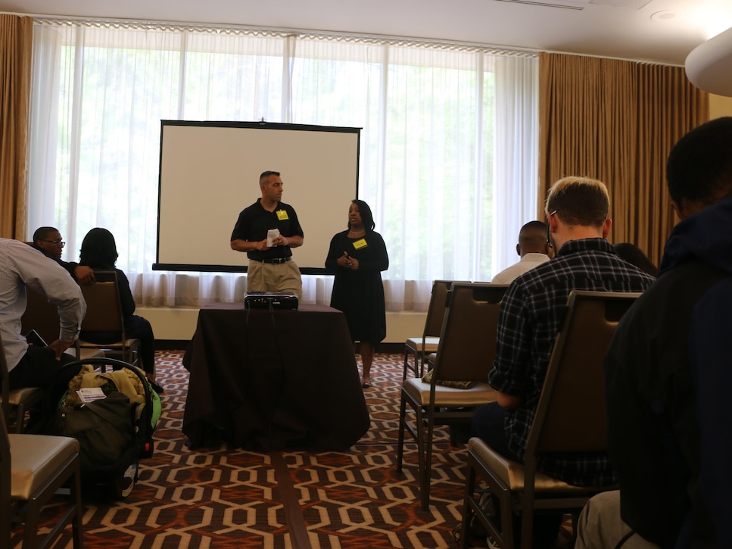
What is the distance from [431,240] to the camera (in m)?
6.58

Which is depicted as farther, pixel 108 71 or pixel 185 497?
pixel 108 71

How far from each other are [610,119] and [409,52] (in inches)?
94.5

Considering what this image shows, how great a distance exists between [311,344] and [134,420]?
884mm

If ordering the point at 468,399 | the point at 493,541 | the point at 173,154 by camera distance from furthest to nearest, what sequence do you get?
the point at 173,154 > the point at 468,399 > the point at 493,541

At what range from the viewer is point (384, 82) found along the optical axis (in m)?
6.48

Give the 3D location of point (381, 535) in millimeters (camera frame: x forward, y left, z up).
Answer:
(2068, -54, -894)

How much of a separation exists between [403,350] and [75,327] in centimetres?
447

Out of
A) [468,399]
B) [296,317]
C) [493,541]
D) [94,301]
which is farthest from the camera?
[94,301]

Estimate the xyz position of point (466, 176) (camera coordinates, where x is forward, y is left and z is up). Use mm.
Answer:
(6635, -1106, 1080)

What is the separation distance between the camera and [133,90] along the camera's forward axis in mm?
6192

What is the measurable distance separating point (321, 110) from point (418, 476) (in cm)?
459

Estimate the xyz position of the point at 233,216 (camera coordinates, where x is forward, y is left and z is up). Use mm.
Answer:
(6167, 1351, 587)

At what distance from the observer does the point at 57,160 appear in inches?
243

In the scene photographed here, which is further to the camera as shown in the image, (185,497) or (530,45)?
(530,45)

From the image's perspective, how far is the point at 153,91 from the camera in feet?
20.4

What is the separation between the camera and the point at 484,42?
21.5 ft

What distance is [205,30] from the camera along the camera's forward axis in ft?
20.3

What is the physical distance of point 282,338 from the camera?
2915 mm

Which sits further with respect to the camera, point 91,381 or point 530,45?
point 530,45

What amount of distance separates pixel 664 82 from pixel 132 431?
6.89 metres

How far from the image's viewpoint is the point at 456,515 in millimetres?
2251

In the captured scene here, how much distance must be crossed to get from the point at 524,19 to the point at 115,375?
5.18m
